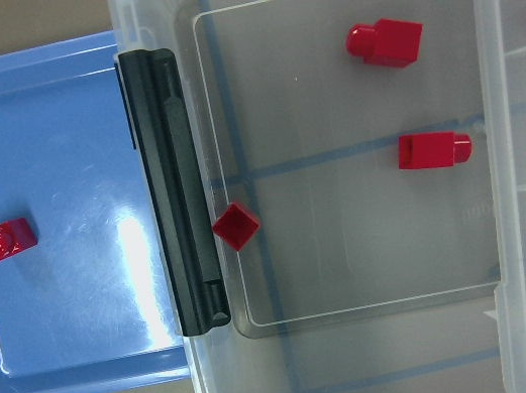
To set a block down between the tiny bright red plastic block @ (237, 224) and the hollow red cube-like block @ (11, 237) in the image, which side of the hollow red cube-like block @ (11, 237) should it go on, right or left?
Right

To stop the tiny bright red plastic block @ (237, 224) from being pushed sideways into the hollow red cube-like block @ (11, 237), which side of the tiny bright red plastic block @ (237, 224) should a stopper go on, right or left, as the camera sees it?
Left

